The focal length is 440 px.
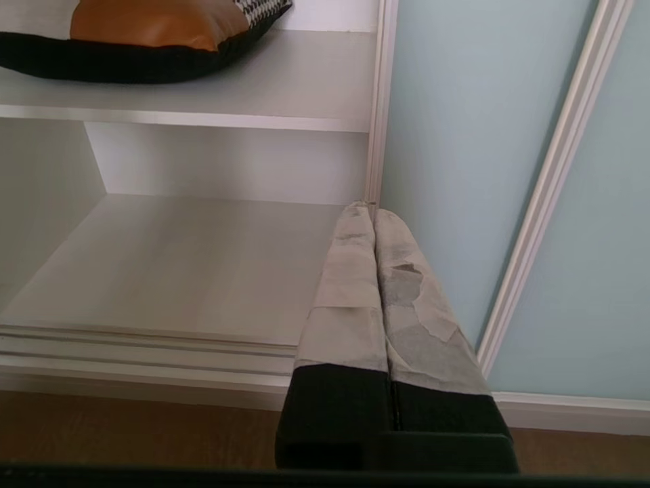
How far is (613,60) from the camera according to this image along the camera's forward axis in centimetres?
39.1

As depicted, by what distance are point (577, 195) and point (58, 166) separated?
1.011 m

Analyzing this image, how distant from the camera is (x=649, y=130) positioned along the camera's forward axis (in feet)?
1.397

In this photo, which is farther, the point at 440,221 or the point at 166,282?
the point at 166,282

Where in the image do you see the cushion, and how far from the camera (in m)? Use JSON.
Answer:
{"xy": [151, 24], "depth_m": 0.549}

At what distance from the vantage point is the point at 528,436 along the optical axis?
2.322 ft

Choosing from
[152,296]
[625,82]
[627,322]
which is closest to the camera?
[625,82]

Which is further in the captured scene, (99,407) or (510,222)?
(99,407)

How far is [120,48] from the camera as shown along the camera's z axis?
0.571 metres

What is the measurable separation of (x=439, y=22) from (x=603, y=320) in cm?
44.9

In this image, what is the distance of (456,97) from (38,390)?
32.55 inches

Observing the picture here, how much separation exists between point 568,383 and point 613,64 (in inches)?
19.14

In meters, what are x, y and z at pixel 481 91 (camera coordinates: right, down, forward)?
(0.152, -0.150, 0.429)

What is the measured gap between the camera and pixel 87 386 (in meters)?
0.771

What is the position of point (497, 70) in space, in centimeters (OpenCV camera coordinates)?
(16.4, -16.5, 41.7)

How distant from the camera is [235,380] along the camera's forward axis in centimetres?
73.6

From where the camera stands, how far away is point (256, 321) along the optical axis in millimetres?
832

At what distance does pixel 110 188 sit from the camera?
1129 millimetres
